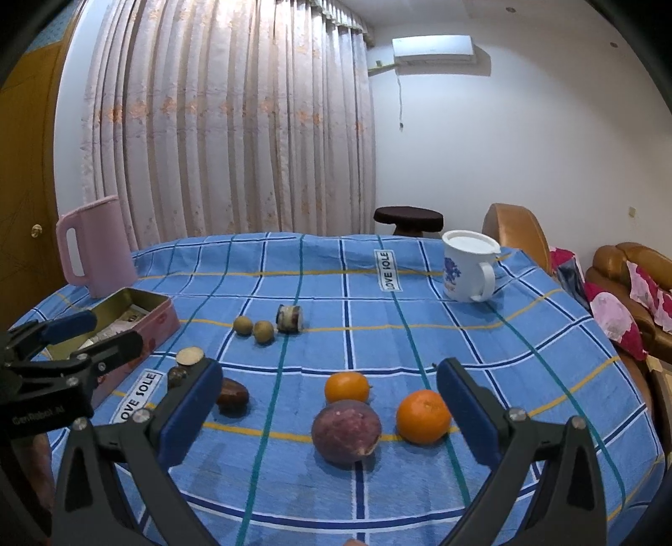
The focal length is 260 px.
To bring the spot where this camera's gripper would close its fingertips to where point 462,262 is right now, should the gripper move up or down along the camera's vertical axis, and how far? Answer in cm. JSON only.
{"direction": "up", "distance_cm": 7.4}

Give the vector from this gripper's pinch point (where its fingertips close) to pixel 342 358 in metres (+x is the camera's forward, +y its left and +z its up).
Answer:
(0.145, -0.015, -0.041)

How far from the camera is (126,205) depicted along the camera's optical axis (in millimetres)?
826

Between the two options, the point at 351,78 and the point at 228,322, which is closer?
the point at 228,322

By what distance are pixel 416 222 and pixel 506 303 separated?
1.798m

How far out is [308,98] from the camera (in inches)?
58.95

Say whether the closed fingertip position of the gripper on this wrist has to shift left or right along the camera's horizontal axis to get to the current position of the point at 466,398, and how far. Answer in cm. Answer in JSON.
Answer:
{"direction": "right", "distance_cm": 5.0}

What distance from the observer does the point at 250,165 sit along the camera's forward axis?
137.2 centimetres

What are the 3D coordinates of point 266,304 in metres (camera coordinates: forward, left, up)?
(0.387, 0.094, -0.026)

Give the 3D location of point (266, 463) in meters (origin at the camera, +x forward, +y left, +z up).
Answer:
(0.160, 0.047, -0.135)

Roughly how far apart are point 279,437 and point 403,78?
2.917 m

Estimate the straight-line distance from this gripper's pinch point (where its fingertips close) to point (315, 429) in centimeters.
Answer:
7.1

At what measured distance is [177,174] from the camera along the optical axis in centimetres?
98.7

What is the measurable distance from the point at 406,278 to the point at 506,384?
0.265 meters

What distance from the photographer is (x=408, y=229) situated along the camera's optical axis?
206.3 cm

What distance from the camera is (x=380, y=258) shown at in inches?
17.94

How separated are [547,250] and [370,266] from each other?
3.537 ft

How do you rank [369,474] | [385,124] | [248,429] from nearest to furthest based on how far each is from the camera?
[369,474]
[248,429]
[385,124]

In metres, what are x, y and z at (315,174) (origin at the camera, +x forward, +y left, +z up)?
(1.844, 0.098, 0.873)

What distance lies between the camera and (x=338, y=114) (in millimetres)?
1831

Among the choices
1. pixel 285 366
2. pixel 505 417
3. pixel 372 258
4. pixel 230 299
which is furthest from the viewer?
pixel 372 258

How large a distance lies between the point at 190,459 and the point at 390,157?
9.056 ft

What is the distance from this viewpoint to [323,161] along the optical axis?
184.8 centimetres

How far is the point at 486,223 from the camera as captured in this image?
5.009 feet

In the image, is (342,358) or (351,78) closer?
(342,358)

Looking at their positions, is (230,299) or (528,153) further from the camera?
(528,153)

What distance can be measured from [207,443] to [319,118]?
208.7 centimetres
